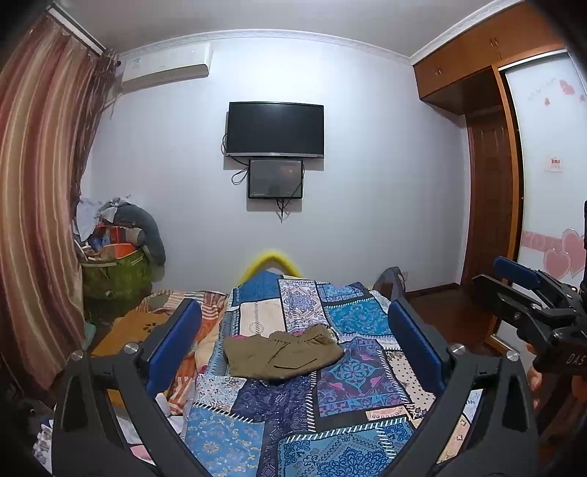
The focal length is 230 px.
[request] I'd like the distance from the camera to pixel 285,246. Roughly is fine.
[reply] 6 feet.
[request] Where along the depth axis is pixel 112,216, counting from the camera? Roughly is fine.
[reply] 4 feet.
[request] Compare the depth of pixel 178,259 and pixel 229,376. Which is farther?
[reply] Pixel 178,259.
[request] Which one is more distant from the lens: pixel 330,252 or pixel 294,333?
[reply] Pixel 330,252.
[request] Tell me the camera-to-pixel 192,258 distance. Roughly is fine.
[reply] 5 feet.
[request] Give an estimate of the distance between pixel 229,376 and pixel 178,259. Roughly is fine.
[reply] 4 feet.
